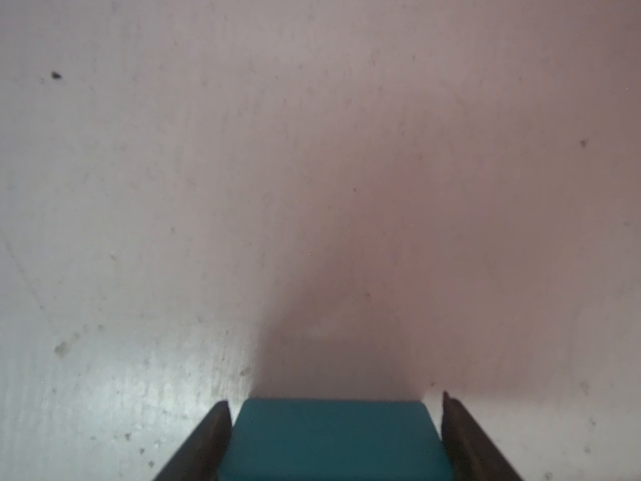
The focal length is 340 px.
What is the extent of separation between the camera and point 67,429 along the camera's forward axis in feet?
0.381

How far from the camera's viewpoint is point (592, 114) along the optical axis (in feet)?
0.319

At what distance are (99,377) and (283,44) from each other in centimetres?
10.8

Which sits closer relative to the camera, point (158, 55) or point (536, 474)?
point (158, 55)

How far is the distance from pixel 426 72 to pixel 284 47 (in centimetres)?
4.1

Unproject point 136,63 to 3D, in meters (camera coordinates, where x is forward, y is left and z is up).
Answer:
(0.096, 0.050, 0.046)

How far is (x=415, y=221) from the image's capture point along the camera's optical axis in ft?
0.336

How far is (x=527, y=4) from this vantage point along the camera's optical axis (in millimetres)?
92

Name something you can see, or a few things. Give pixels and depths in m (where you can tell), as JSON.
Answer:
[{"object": "counter", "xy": [344, 129], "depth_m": 0.099}, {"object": "teal wedge", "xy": [334, 448]}]

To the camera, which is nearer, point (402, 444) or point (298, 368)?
point (402, 444)

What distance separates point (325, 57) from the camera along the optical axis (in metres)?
0.095

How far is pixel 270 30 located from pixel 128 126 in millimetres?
47

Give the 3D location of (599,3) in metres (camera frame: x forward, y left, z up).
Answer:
(0.092, -0.082, 0.064)

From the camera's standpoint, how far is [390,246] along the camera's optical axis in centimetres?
10.4

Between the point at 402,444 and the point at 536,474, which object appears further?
the point at 536,474

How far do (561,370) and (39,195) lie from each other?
0.167m

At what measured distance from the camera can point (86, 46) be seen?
0.096 meters

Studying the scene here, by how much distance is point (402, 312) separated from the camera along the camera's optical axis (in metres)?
0.107
